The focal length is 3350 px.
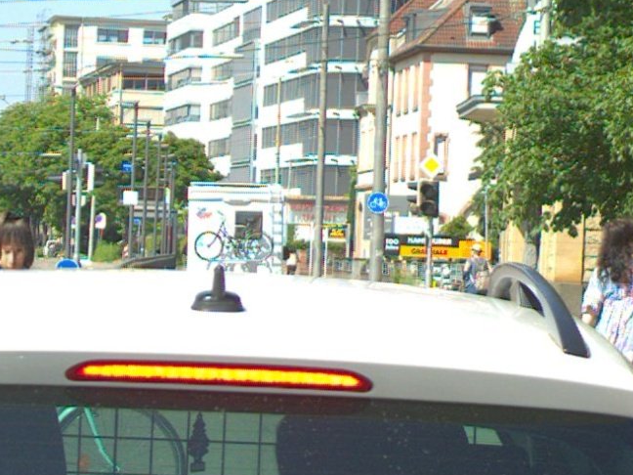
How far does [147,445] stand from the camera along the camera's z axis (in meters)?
3.86

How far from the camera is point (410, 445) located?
393 centimetres

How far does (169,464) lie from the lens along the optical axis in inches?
152

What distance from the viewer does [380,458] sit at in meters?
3.88

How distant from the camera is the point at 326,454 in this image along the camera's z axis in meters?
3.86

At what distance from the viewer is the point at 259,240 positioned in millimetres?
78550

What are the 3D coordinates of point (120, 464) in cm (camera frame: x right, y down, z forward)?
(-23, 26, 388)

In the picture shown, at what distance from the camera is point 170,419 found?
12.9ft

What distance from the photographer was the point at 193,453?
386cm

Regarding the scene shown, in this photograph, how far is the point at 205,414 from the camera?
394 centimetres
